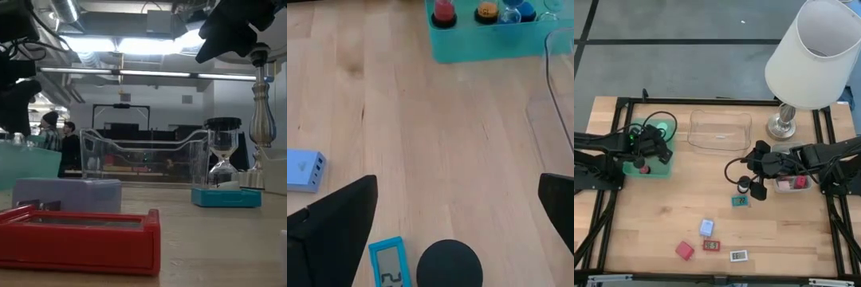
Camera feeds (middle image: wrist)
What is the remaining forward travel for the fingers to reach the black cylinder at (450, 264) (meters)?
0.045m.
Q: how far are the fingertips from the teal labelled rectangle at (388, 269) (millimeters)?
196mm.
